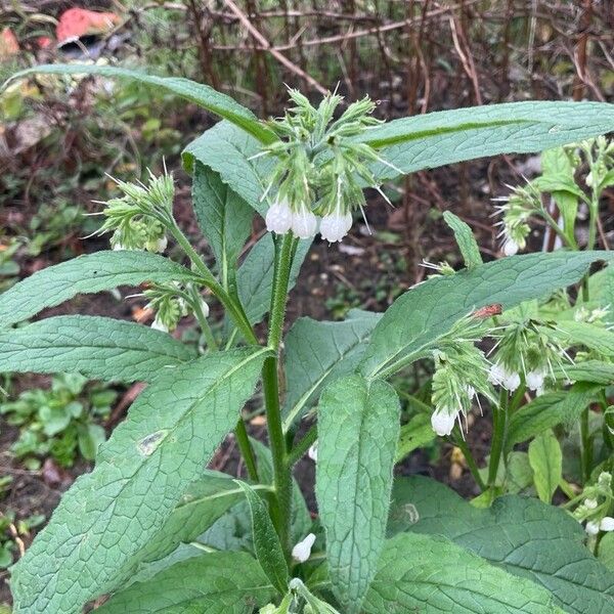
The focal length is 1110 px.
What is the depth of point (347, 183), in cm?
56.1
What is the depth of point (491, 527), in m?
0.715
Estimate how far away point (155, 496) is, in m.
0.559
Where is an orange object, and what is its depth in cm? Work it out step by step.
Location: (83, 24)
Edge pixels: (55, 30), (119, 16)
Span in pixels = sqrt((119 - 55)^2 + (30 - 16)^2) = 66 px
Actual span ≈ 9.7 cm
Depth = focal length * actual span / span in pixels = 1110 * 9.7 / 66 = 163.1 cm
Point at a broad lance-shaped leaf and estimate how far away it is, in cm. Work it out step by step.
Location: (172, 87)
Edge pixels: (12, 75), (272, 132)
Span in pixels = sqrt((272 - 12)^2 + (132 - 75)^2) = 266 px
Actual span ≈ 13.7 cm
Depth = focal length * actual span / span in pixels = 1110 * 13.7 / 266 = 57.2 cm
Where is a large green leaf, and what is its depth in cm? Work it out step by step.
Location: (134, 483)
Edge pixels: (28, 612), (259, 348)
Span in pixels = sqrt((259 - 28)^2 + (612 - 348)^2) = 351 px
Actual span ≈ 17.9 cm
Depth = focal length * actual span / span in pixels = 1110 * 17.9 / 351 = 56.6 cm
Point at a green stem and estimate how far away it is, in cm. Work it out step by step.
Location: (274, 393)
Edge pixels: (277, 239), (287, 553)
Span in pixels = sqrt((287 - 277)^2 + (553 - 239)^2) = 314 px
Actual span ≈ 19.0 cm
Depth = focal length * actual span / span in pixels = 1110 * 19.0 / 314 = 67.2 cm
